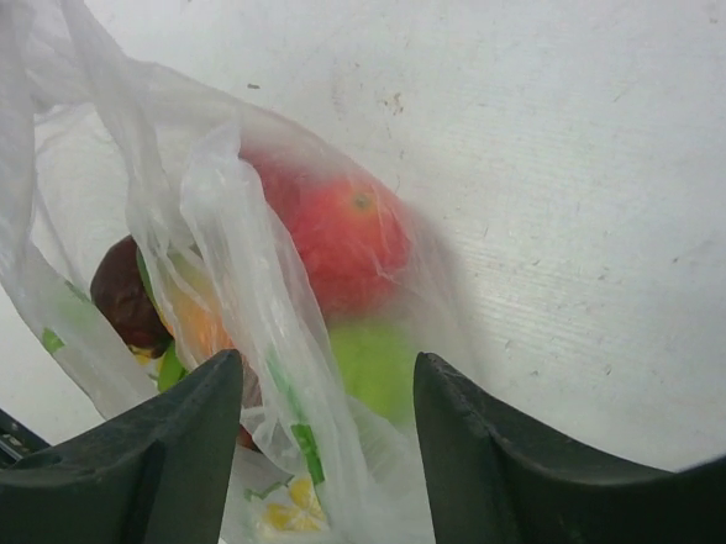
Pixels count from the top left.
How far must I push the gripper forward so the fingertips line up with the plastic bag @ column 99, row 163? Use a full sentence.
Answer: The fingertips would come level with the plastic bag @ column 99, row 163 after a forward move of 12.9 in.
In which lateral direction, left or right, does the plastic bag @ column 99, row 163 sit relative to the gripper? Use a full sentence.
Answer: Aligning the TCP with the plastic bag @ column 99, row 163 requires a shift to the left.
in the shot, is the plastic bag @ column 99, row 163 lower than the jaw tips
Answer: No.
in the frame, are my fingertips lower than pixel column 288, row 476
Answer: No.
